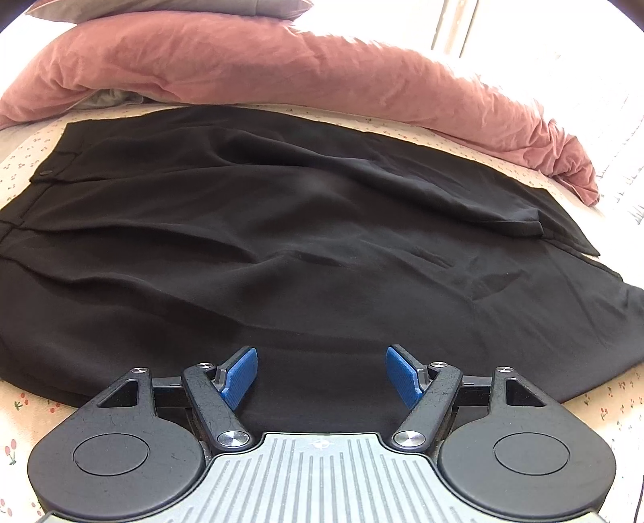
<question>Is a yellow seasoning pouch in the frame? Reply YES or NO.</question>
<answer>NO</answer>
<question>Estimate the distance from the camera to the point at x=359, y=506. Give it in cm. Leave out the unit.</question>
<answer>4.0</answer>
<question>Which is more close to camera, the point at x=408, y=229 or the point at x=340, y=100?</question>
<answer>point at x=408, y=229</answer>
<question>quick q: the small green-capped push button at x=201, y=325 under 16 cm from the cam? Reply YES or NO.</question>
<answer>no small green-capped push button in view</answer>
